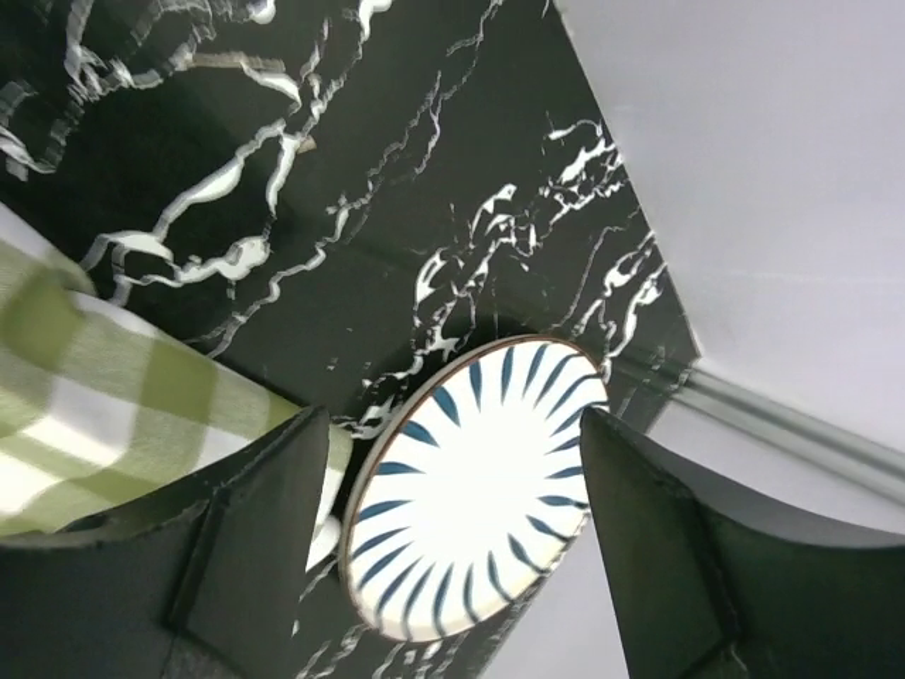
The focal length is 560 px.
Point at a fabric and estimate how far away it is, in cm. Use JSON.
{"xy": [115, 410], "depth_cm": 16.5}
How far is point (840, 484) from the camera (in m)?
0.423
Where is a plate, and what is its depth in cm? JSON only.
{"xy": [470, 502], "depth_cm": 33.9}
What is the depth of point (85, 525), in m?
0.073
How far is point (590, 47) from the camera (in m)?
0.271
